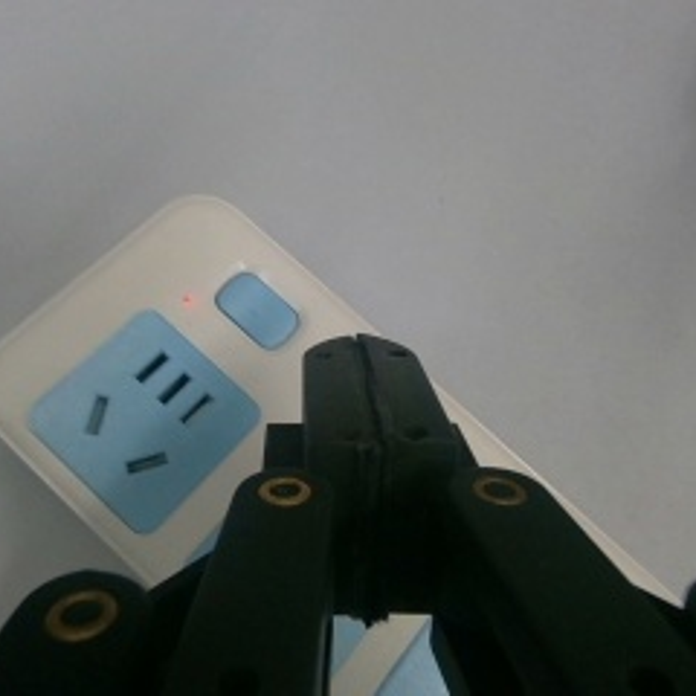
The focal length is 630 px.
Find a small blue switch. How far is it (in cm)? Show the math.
Position in the image: (250, 303)
Edge pixels: (229, 281), (286, 338)
Size in the image = √((286 - 229)² + (338 - 281)²) = 81 px
Physical size ≈ 1.8 cm
Depth = focal length × physical size / size in the image = 630 × 1.8 / 81 = 14.0 cm
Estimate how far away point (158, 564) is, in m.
0.119
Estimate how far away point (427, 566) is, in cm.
7.9
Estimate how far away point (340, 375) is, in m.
0.093
